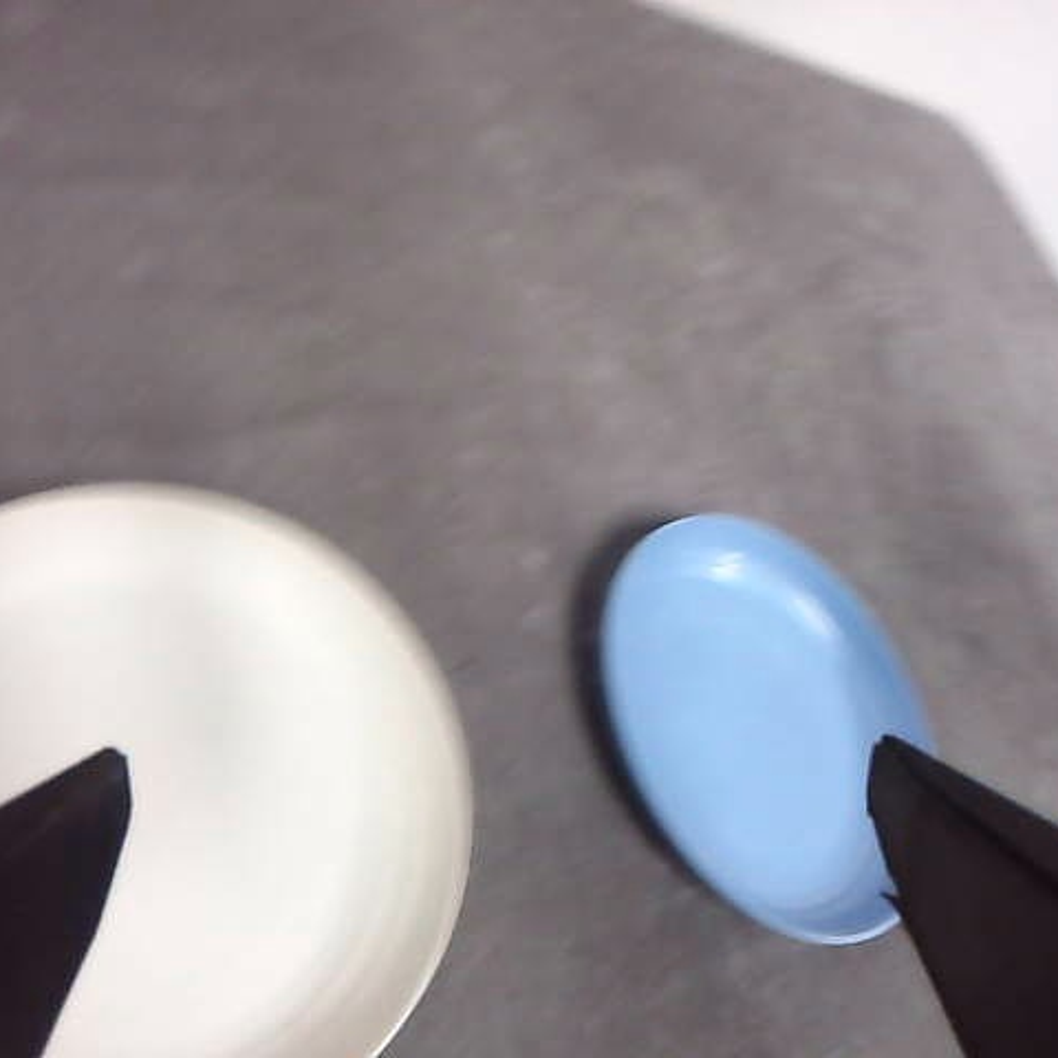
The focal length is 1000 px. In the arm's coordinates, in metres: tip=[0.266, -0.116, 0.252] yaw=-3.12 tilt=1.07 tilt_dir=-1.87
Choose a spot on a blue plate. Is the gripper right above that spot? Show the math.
Blue plate: at (752, 717)
Spot straight below the gripper: (107, 1053)
Gap right in the image ~ 0.261 m
Gap up in the image ~ 0.159 m
Image right, in the arm's axes = (cos(yaw), sin(yaw)) = (cos(-3.12), sin(-3.12)) = (-1.000, -0.022)
Image up, in the arm's axes = (-sin(yaw), cos(yaw)) = (0.022, -1.000)
Move = gap right * image right + gap up * image up = 0.261 * (-1.000, -0.022) + 0.159 * (0.022, -1.000) = (-0.258, -0.165) m
Target = tip + move = (0.266, -0.116) + (-0.258, -0.165) = (0.008, -0.281) m
Distance to move = sqrt((-0.258)**2 + (-0.165)**2) = 0.306 m
Lined up (within 0.02 m)? 0.306 >= 0.02, so no
